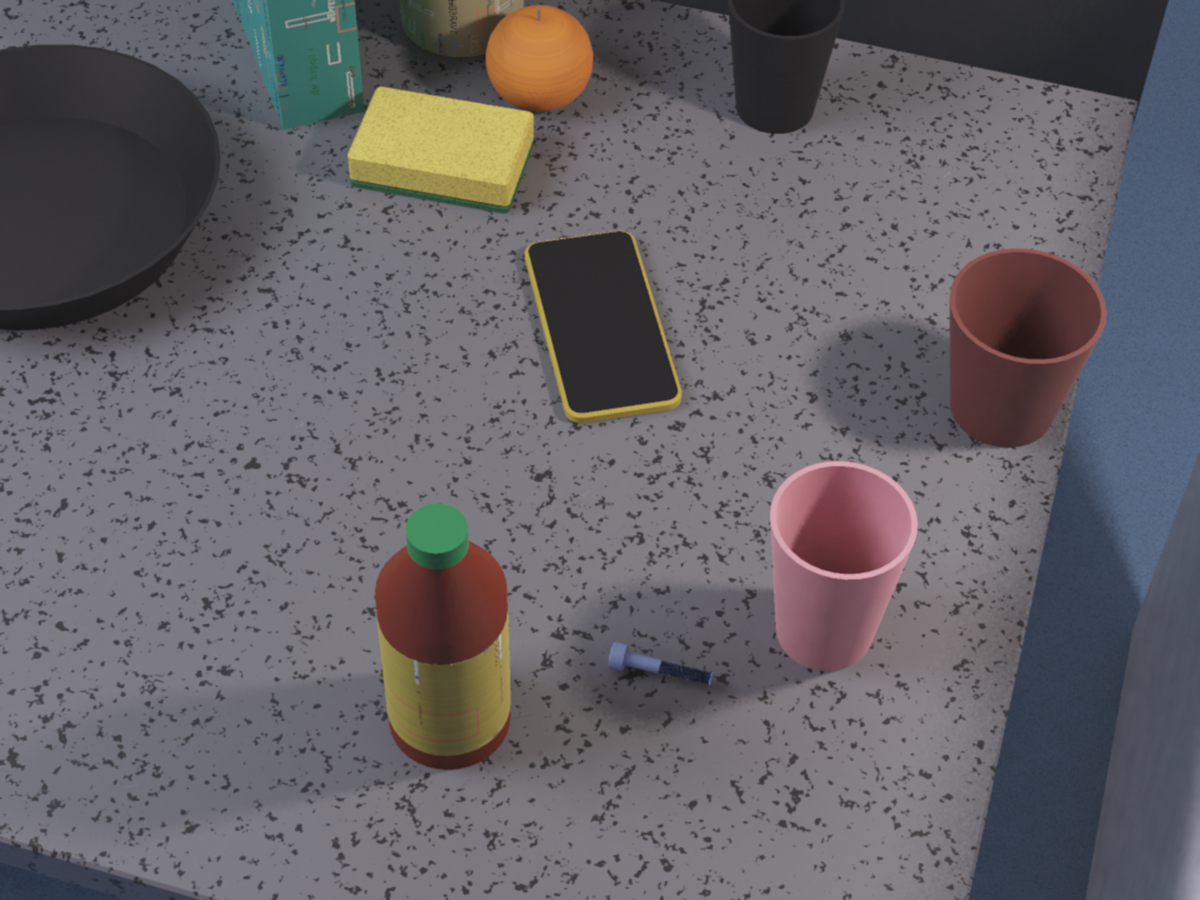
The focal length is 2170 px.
Does the bolt at (654,665) or the cup at (778,63) sit farther from the camera? cup
How far from the bolt at (654,665) is the cup at (778,63) in m? 0.44
Compute the depth of the bottle at (444,643) in camera coordinates. (in m) 1.06
Please report the distance between the lens and the spot at pixel (1082,879). (in m) 1.81
depth from camera for the phone at (602,327)
(in m) 1.35
